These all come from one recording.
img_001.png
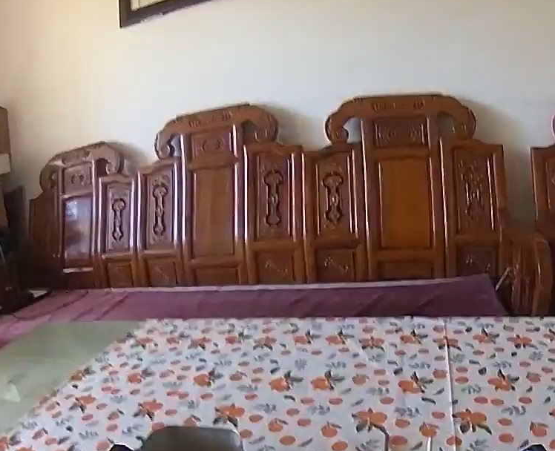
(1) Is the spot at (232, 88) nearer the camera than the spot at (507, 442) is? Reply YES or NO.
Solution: NO
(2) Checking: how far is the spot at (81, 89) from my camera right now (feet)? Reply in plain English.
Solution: Depth: 6.5 ft.
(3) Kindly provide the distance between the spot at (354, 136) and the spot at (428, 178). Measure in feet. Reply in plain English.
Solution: I'd say 1.0 ft.
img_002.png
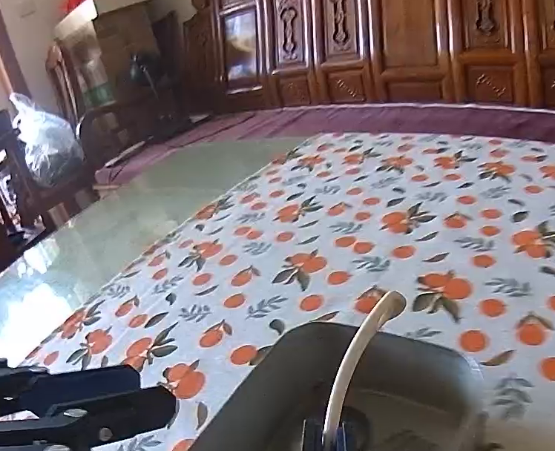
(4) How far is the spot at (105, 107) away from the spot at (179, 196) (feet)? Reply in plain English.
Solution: It comes to 4.0 ft.
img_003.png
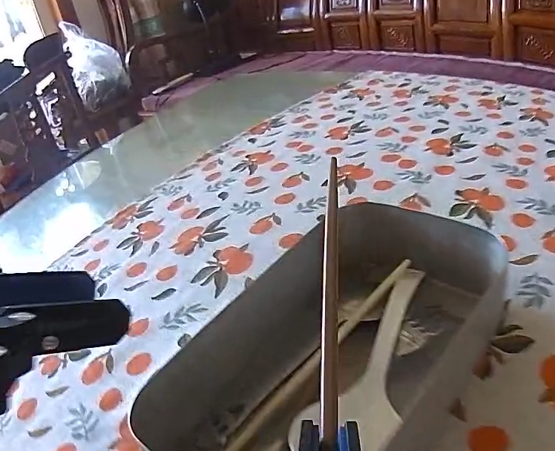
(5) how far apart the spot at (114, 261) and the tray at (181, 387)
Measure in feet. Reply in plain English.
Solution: They're about 0.8 ft apart.
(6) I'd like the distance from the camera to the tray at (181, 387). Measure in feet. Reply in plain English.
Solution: I'd say 0.8 ft.
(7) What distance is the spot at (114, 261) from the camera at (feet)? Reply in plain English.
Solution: That's 1.5 ft.
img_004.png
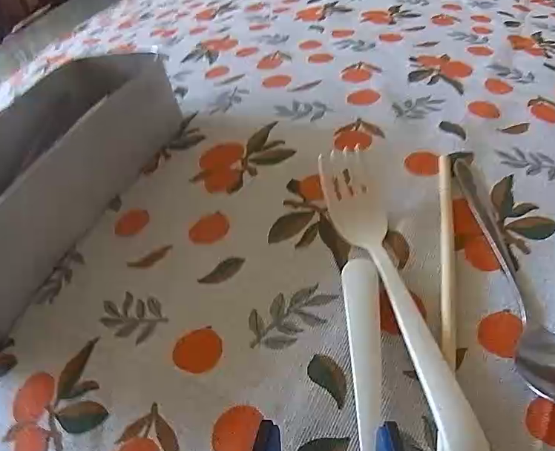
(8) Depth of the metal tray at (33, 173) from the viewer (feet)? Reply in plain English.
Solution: That's 0.7 ft.
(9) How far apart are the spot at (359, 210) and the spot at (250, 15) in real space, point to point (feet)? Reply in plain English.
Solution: Approximately 1.1 ft.
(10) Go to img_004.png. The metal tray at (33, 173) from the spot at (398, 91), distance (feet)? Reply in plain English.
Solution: My estimate is 0.7 ft.
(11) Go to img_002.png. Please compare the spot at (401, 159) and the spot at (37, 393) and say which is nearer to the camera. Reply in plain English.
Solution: The spot at (37, 393) is the nearer one.
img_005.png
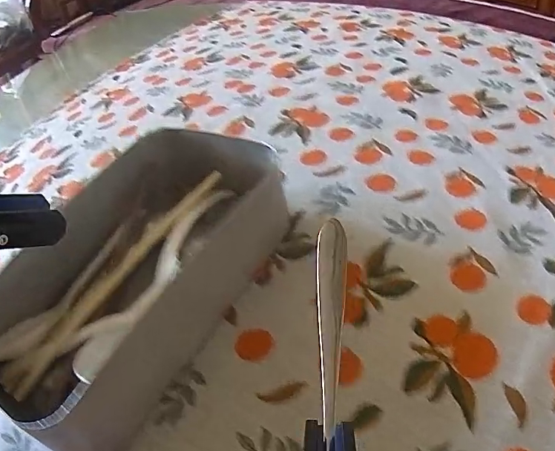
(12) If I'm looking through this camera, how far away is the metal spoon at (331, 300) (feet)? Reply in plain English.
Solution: The camera is 0.5 ft from the metal spoon at (331, 300).
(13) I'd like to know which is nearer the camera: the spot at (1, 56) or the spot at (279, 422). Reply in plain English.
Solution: The spot at (279, 422) is closer to the camera.
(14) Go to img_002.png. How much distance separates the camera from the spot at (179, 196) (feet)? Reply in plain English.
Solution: Around 2.4 ft.
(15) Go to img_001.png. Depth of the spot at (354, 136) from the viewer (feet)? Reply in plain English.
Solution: About 5.3 ft.
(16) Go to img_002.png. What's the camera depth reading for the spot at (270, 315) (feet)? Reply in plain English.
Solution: 1.2 ft or so.
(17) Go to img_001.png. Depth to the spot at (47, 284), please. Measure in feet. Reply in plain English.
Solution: Depth: 6.7 ft.
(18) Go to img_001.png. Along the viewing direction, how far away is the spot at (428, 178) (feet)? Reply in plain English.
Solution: The spot at (428, 178) sits about 4.9 ft away.
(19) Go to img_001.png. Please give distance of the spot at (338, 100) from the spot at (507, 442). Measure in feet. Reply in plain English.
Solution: Straight line: 4.5 ft.
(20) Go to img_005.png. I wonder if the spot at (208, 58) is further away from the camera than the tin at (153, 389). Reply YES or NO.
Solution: YES
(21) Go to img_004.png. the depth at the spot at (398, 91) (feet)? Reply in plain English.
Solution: It's about 0.9 ft away.
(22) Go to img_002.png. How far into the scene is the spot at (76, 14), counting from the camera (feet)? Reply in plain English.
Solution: 5.8 ft from the camera.
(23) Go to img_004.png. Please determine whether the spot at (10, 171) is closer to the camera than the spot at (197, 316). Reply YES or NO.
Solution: NO
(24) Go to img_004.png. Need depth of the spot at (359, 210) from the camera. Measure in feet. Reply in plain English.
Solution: Somewhere near 0.7 ft.
